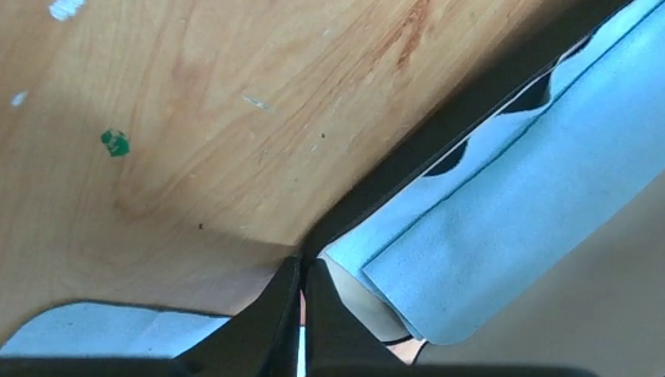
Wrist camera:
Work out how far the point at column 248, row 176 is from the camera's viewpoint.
11.2 centimeters

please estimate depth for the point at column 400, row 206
14.7 centimeters

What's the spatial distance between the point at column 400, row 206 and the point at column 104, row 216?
8.0 centimeters

